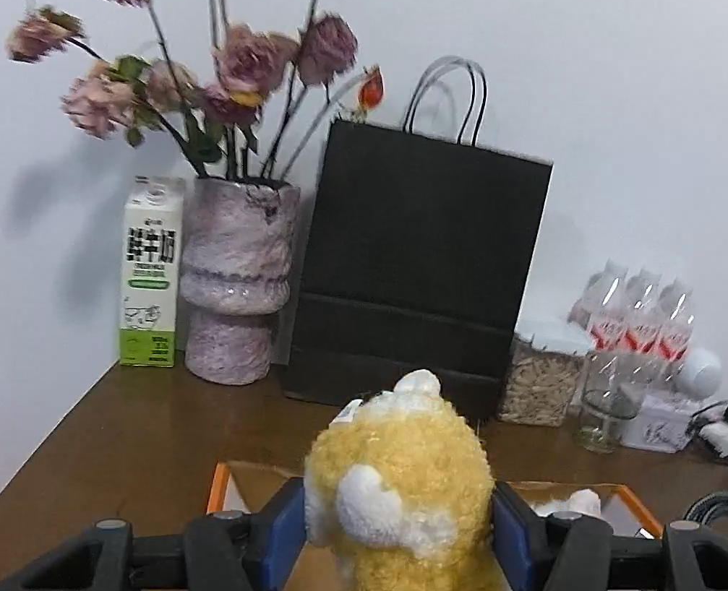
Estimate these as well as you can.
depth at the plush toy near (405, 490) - 125 millimetres.
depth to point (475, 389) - 637 millimetres.
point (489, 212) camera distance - 590 millimetres.
